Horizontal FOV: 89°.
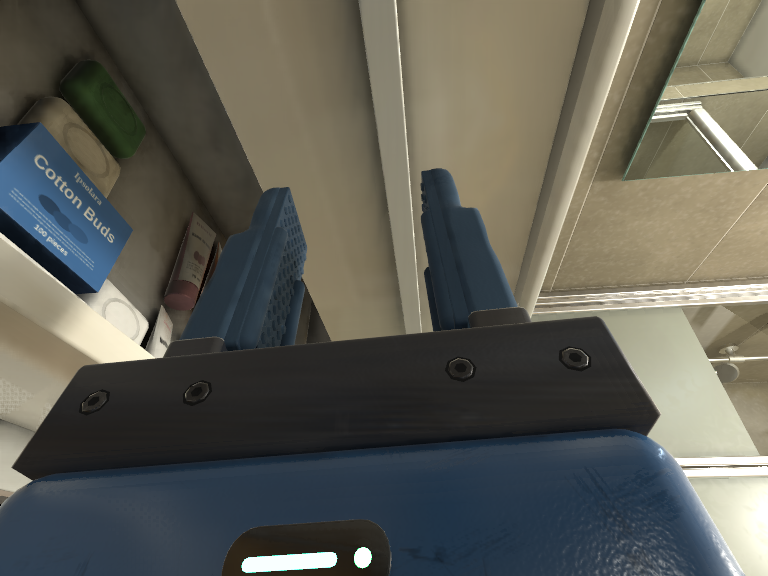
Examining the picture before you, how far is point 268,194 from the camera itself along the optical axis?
13.8 centimetres

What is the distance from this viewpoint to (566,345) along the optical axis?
0.208 feet

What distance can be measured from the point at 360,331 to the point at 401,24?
337 mm

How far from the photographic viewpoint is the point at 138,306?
0.44 meters

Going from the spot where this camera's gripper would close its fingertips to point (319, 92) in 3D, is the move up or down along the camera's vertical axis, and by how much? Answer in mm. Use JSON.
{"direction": "up", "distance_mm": 94}

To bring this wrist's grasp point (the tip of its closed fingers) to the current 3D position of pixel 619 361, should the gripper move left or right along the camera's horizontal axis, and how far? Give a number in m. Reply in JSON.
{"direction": "right", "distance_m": 0.045}

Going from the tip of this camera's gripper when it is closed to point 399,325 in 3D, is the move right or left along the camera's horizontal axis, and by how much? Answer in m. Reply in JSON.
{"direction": "right", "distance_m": 0.028}

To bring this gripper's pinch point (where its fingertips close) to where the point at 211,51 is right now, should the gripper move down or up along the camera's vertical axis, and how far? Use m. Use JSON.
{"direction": "up", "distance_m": 0.108}

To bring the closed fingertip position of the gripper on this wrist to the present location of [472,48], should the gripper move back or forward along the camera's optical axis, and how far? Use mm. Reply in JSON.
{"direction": "forward", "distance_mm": 76}

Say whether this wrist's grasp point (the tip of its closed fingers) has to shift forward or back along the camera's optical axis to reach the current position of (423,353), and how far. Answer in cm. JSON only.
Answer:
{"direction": "back", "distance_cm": 8.5}

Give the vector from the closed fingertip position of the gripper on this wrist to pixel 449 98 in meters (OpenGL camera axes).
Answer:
(0.051, 0.092, -0.100)

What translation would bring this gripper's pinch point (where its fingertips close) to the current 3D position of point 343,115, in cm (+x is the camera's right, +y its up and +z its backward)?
(-1.8, 8.5, -10.9)

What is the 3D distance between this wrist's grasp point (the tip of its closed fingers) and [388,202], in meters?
0.14

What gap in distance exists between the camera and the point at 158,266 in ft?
1.57

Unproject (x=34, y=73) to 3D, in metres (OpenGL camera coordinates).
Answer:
(-0.299, 0.184, -0.336)

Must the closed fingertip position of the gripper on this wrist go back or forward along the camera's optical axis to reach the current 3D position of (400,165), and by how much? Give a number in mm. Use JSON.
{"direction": "forward", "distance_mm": 105}

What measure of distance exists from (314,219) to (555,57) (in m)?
0.21

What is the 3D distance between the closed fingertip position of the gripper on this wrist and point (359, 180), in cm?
16.1

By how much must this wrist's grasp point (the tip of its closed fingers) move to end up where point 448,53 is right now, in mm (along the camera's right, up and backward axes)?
(47, 107, -78)

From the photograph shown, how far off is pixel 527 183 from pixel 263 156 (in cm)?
20.0
